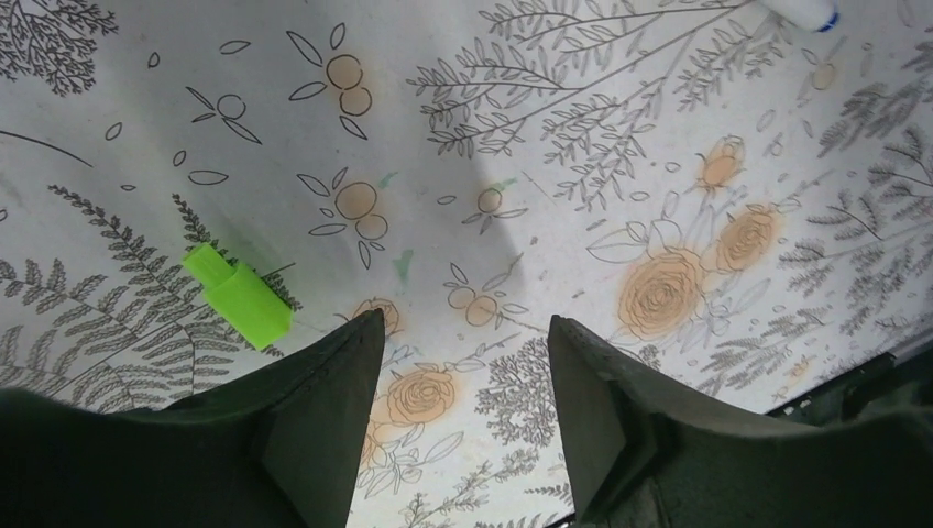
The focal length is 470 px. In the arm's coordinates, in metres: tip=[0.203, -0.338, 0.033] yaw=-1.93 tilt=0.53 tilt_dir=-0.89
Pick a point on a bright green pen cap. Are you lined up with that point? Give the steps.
Bright green pen cap: at (241, 297)
Where the gripper would land: (445, 297)
Gap right in the image ~ -0.064 m
Gap up in the image ~ 0.012 m
Image right, in the arm's axes = (cos(yaw), sin(yaw)) = (cos(-1.93), sin(-1.93)) = (-0.352, -0.936)
Image up, in the arm's axes = (-sin(yaw), cos(yaw)) = (0.936, -0.352)
Move = gap right * image right + gap up * image up = -0.064 * (-0.352, -0.936) + 0.012 * (0.936, -0.352) = (0.034, 0.056) m
Target = tip + move = (0.203, -0.338) + (0.034, 0.056) = (0.237, -0.282) m
Length of the move = sqrt(0.034**2 + 0.056**2) = 0.066 m
Lined up (within 0.02 m)? 0.066 >= 0.02, so no
